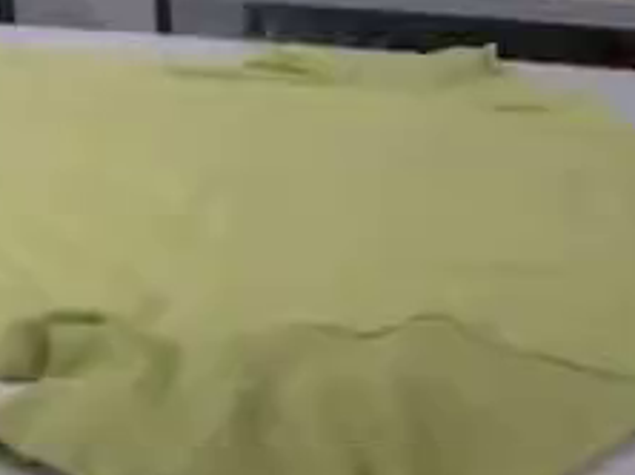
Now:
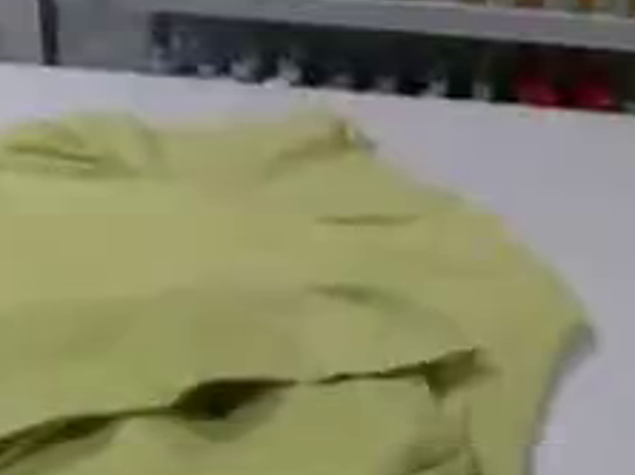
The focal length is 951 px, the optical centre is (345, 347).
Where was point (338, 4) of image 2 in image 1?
out of view
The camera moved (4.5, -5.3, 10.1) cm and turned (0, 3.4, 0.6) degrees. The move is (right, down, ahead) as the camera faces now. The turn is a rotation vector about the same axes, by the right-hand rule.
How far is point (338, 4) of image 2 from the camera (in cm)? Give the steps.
Same point in image 1: out of view, so can't triangulate
Estimated depth ≈ 124.1 cm
